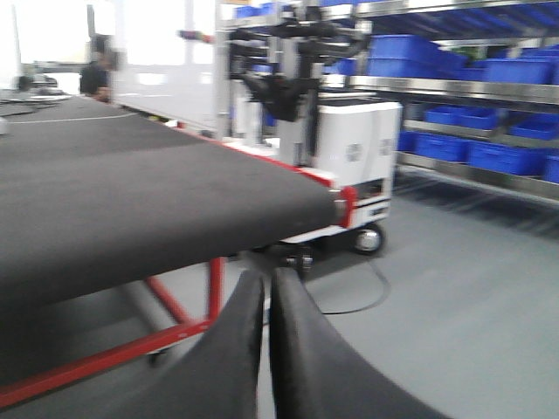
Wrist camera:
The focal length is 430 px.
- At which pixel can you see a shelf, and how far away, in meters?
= (489, 87), 2.75 m
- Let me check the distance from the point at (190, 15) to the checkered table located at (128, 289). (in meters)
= checkered table not visible
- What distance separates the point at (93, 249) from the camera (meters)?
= 0.63
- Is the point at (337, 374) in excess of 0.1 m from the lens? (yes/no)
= no
